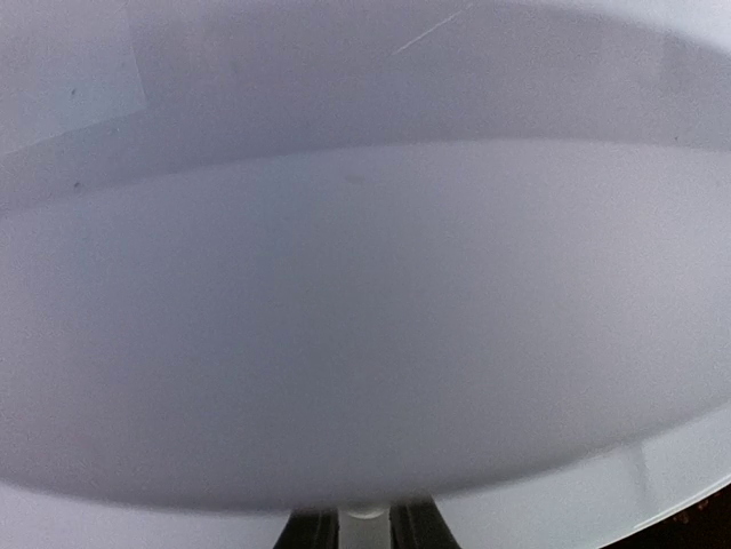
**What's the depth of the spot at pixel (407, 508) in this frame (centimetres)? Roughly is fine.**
About 7 centimeters.

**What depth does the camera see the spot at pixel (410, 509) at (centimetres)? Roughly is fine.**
Estimated at 7 centimeters.

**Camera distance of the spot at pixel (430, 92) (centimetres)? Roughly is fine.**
It's 8 centimeters away.

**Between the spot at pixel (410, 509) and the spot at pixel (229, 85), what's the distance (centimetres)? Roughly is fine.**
My estimate is 9 centimeters.

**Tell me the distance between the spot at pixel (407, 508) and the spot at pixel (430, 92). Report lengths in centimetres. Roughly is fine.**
They're about 9 centimeters apart.

